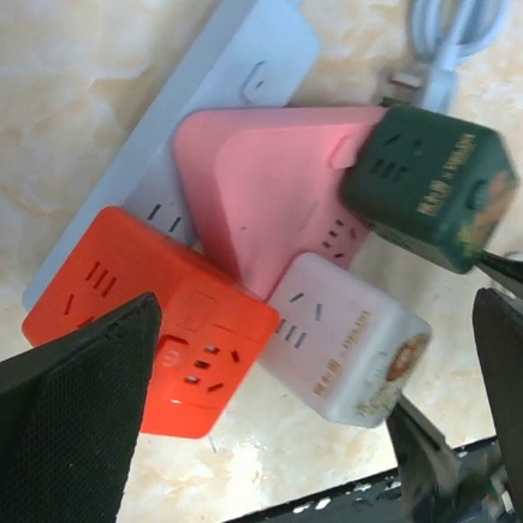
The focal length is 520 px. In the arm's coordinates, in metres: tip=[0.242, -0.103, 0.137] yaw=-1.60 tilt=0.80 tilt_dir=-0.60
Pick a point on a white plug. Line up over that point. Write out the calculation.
White plug: at (348, 343)
Going straight down, the gripper lands at: (229, 246)
Gap right in the picture ≈ 0.036 m
Gap up in the picture ≈ -0.037 m
Picture right, in the arm's axes = (cos(yaw), sin(yaw)) = (cos(-1.60), sin(-1.60)) = (-0.029, -1.000)
Picture up, in the arm's axes = (-sin(yaw), cos(yaw)) = (1.000, -0.029)
Move = gap right × picture right + gap up × picture up = 0.036 × (-0.029, -1.000) + (-0.037) × (1.000, -0.029) = (-0.038, -0.035) m
New position = tip + move = (0.242, -0.103) + (-0.038, -0.035) = (0.204, -0.138) m
Distance to move = √((-0.038)² + (-0.035)²) = 0.052 m
Already lined up (within 0.02 m)? 0.052 ≥ 0.02, so no
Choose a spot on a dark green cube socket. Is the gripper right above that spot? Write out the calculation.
Dark green cube socket: at (429, 183)
Going straight down, the gripper lands at: (229, 246)
Gap right in the picture ≈ 0.078 m
Gap up in the picture ≈ 0.025 m
Picture right, in the arm's axes = (cos(yaw), sin(yaw)) = (cos(-1.60), sin(-1.60)) = (-0.029, -1.000)
Picture up, in the arm's axes = (-sin(yaw), cos(yaw)) = (1.000, -0.029)
Move = gap right × picture right + gap up × picture up = 0.078 × (-0.029, -1.000) + 0.025 × (1.000, -0.029) = (0.023, -0.079) m
New position = tip + move = (0.242, -0.103) + (0.023, -0.079) = (0.265, -0.182) m
Distance to move = √(0.023² + (-0.079)²) = 0.082 m
Lined up (within 0.02 m)? 0.082 ≥ 0.02, so no
